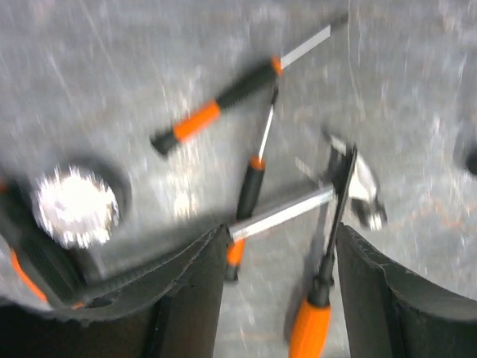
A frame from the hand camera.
Q1. Pulling the screwdriver at pixel (314, 327) toward the side edge of the photo it's farthest from: left or right?
A1. Left.

Q2. If every pixel's x were replaced by width minus x, which side would the screwdriver at pixel (314, 327) land on, left or right?
A2. Left.

